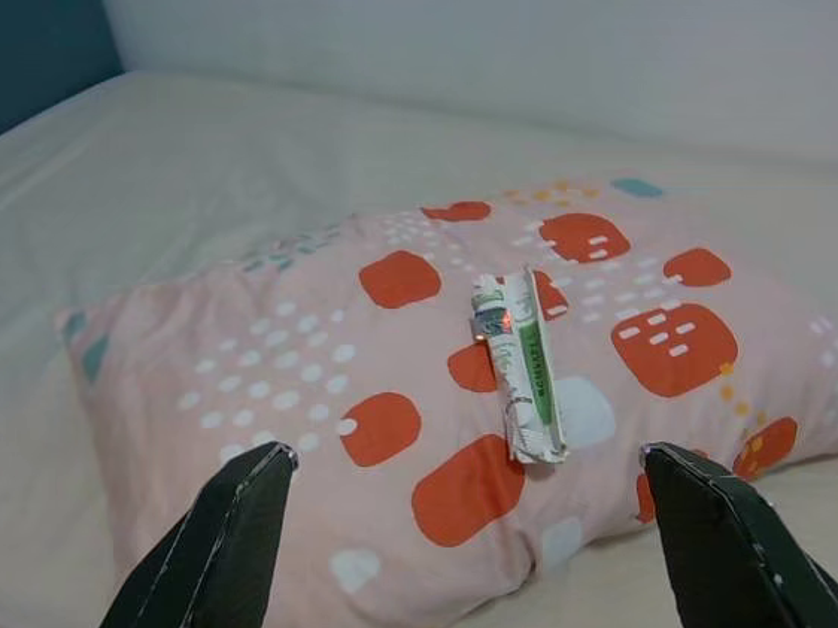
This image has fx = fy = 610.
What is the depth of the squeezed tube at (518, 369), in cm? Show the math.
Actual span ~ 3.5 cm
Edge pixels: (495, 374), (551, 363)
Span in the image = sqrt((551 - 495)**2 + (374 - 363)**2) = 57 px
Depth = focal length * actual span / span in the image = 610 * 3.5 / 57 = 37.5 cm
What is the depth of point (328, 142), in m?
0.904
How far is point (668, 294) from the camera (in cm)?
45.3
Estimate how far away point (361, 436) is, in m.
0.365
